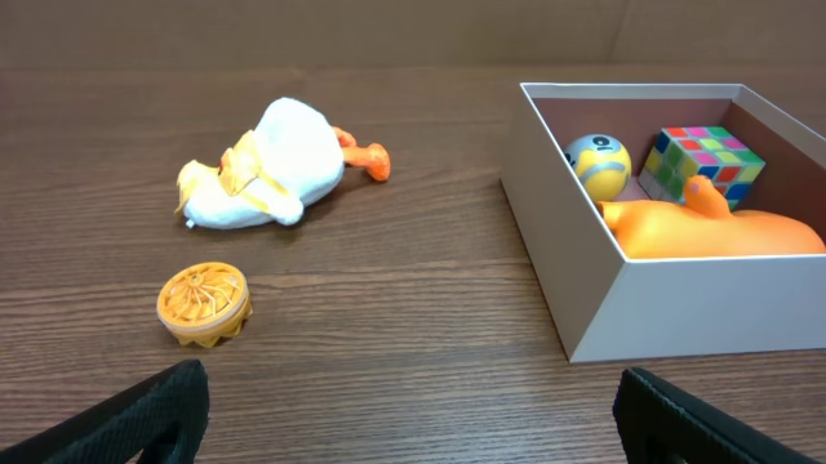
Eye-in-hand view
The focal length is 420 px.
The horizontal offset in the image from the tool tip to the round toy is 12.6 cm to the left.
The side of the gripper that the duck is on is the left.
